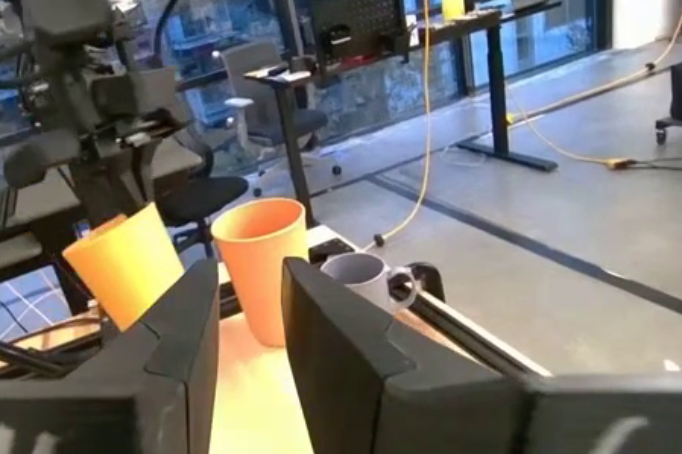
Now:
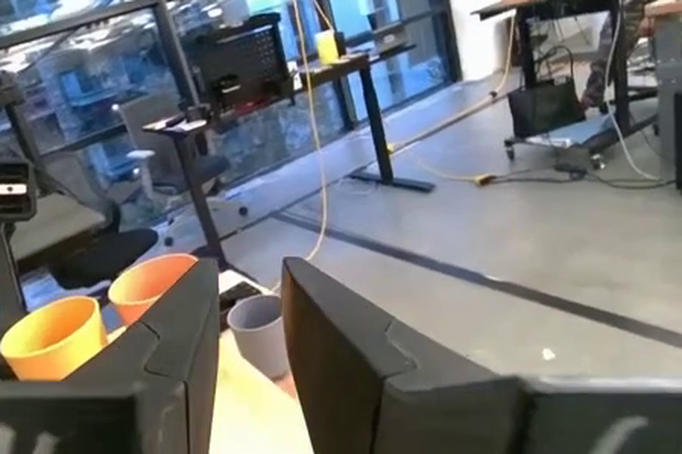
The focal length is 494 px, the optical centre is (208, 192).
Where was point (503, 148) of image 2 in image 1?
[652, 129]
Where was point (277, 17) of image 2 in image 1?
out of view
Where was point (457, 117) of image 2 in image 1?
[599, 90]
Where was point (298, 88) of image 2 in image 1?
[414, 45]
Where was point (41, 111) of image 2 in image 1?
[144, 52]
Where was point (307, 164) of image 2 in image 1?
[411, 129]
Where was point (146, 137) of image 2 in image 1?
[246, 85]
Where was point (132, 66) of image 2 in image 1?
[237, 12]
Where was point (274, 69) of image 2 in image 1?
[390, 21]
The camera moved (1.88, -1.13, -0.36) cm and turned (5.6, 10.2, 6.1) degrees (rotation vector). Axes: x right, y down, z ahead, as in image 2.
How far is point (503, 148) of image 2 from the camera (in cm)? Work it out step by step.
Same point in image 1: (652, 129)
Lens distortion: small
Without the rotation = (652, 129) rotated by (-5.6, -10.2, -6.1) degrees = (505, 146)
Parallax in x = 505 − 503 = 2 px, too small to triangulate
Depth by eye ≈ 338.9 cm
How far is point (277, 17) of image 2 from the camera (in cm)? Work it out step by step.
Same point in image 1: out of view, so can't triangulate
Depth by eye ≈ 246.4 cm
